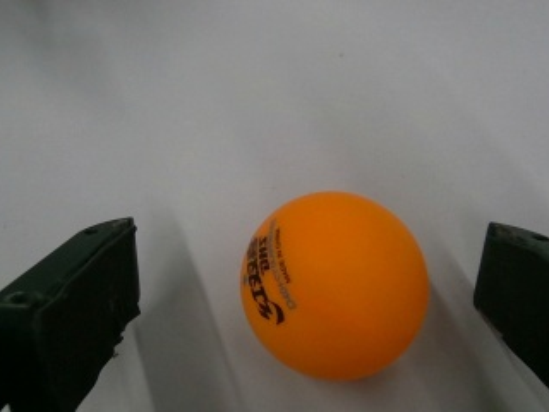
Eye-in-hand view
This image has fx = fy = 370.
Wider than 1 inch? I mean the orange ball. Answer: Yes
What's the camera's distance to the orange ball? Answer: 2.6 inches
